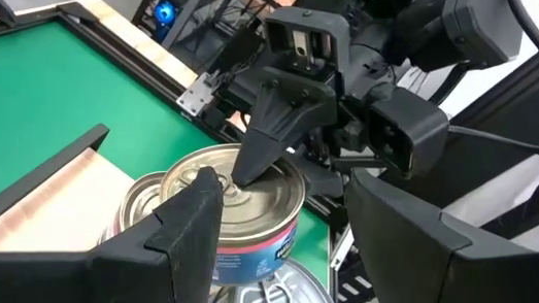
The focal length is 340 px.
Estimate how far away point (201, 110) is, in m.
0.716
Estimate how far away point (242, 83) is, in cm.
63.9
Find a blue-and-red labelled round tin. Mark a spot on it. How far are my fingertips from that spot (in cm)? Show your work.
Where the fingertips would meet: at (283, 187), depth ≈ 11.0 cm
Blue-and-red labelled round tin: at (264, 204), depth ≈ 20.4 cm
Forward = object depth − fingertip depth = 20.4 − 11.0 = 9.4 cm
Right of the fingertips ≈ -0.3 cm
Down from the fingertips ≈ 2.7 cm
Total distance = √(forward² + right² + down²) = √(9.4² + (-0.3)² + 2.7²) = 9.8 cm
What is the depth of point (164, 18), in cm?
217.2
